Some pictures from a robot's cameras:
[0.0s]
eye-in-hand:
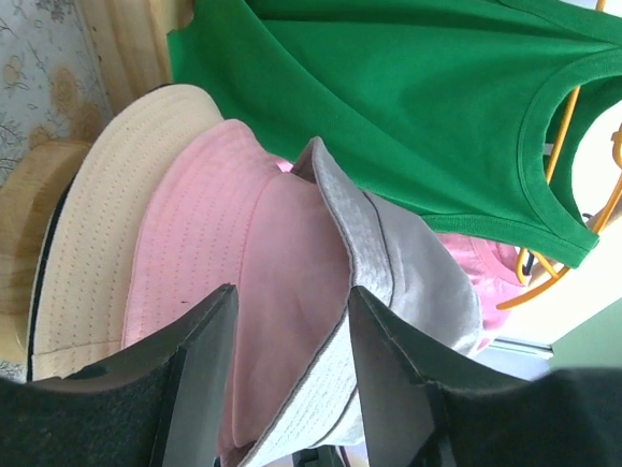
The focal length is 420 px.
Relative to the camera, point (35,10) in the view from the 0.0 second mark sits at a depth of 22 cm.
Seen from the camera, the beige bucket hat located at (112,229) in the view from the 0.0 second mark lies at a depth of 19 cm.
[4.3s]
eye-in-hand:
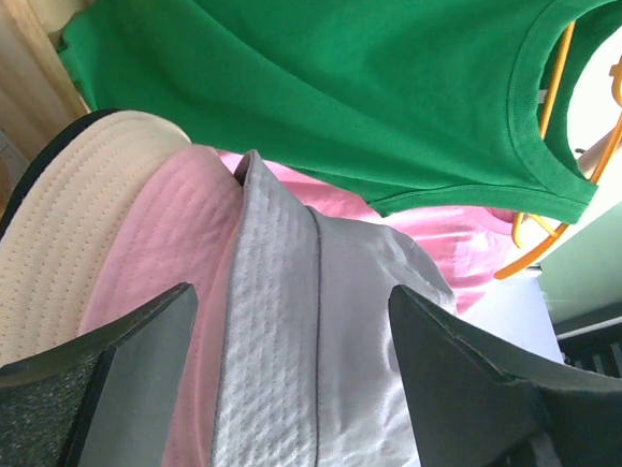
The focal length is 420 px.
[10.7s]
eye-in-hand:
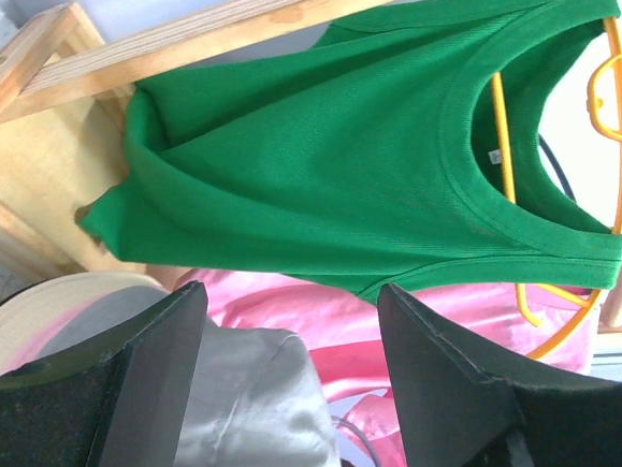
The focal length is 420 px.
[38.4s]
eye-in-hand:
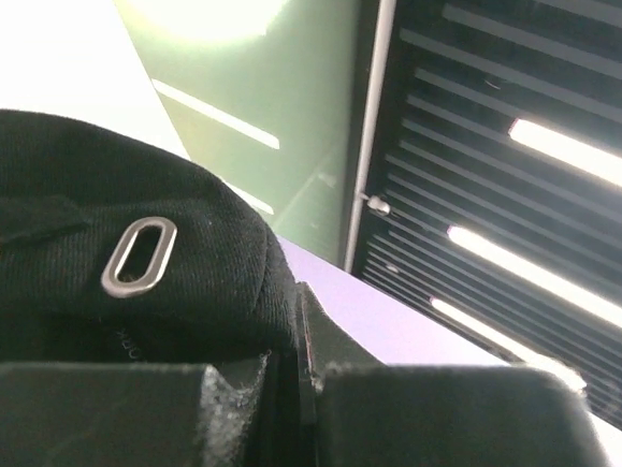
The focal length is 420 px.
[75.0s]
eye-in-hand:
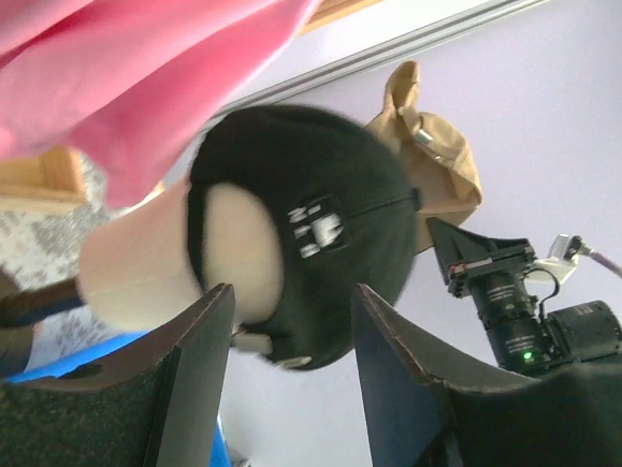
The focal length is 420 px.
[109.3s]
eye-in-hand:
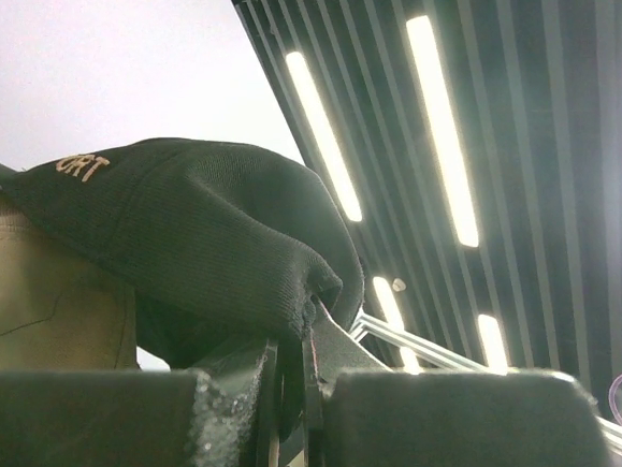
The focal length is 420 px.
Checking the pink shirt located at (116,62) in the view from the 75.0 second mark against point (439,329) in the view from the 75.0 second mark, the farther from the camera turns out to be point (439,329) in the view from the 75.0 second mark.
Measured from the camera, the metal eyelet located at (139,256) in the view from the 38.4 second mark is 10 cm away.
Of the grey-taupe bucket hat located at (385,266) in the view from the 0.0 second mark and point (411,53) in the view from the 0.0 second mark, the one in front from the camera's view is the grey-taupe bucket hat located at (385,266) in the view from the 0.0 second mark.
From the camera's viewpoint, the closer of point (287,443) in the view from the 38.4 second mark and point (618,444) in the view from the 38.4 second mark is point (287,443) in the view from the 38.4 second mark.
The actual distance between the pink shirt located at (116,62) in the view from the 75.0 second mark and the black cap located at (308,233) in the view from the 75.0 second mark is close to 14 cm.
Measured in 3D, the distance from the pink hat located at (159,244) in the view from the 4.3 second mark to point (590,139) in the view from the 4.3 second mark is 52 cm.
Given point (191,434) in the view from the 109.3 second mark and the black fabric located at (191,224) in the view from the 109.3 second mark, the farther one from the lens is the black fabric located at (191,224) in the view from the 109.3 second mark.
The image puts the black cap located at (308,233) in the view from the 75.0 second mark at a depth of 23 cm.
